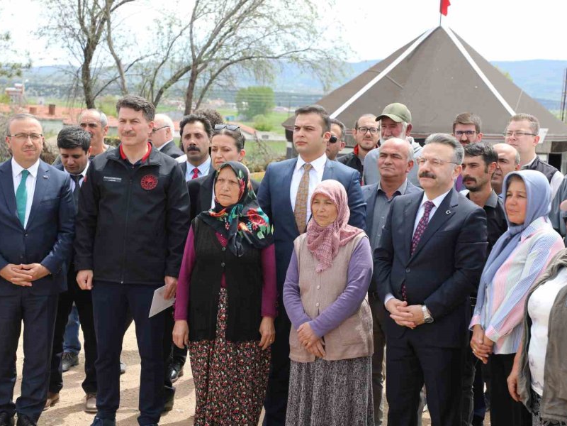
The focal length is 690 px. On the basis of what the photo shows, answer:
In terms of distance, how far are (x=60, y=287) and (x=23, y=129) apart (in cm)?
115

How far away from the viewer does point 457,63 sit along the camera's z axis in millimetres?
11592

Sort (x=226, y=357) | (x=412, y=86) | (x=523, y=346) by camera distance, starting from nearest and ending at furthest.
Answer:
(x=523, y=346), (x=226, y=357), (x=412, y=86)

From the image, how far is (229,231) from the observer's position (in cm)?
438

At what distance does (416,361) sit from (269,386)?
1.13 metres

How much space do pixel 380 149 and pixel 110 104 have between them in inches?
708

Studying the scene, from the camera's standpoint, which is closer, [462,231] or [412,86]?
[462,231]

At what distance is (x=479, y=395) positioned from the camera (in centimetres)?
520

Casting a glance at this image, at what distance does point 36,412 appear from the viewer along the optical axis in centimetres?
484

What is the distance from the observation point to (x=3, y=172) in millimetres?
4838

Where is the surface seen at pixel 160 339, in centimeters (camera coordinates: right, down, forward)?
(-86, 89, 483)

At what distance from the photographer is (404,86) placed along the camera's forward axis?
11.4 metres

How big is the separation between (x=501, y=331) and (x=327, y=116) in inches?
73.0

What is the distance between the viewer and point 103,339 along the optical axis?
15.6 feet

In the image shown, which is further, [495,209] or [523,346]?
[495,209]

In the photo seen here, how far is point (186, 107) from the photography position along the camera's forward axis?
20714 mm

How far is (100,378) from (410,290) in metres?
2.22

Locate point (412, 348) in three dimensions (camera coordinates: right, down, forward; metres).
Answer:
(0.78, 0.82, 4.19)

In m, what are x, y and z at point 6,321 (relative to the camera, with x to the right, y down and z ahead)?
(-1.93, 0.75, 4.79)

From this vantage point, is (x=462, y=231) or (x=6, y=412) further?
(x=6, y=412)

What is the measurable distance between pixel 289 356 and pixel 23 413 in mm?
1940

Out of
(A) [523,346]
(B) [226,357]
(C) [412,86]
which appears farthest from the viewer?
(C) [412,86]

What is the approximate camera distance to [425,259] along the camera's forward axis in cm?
412
